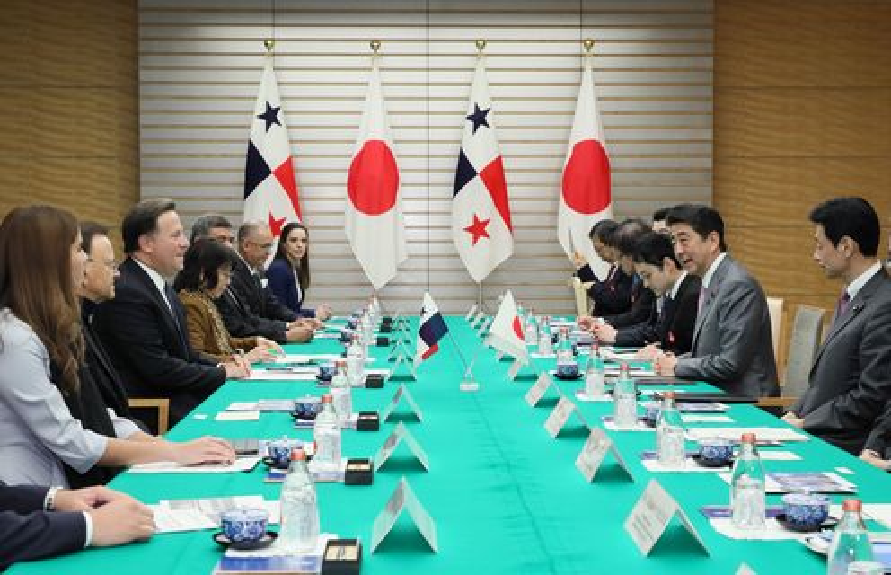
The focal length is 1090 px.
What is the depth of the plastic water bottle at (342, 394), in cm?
341.0
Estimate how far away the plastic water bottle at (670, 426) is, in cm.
274.2
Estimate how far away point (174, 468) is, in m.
2.746
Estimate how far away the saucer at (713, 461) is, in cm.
274.2
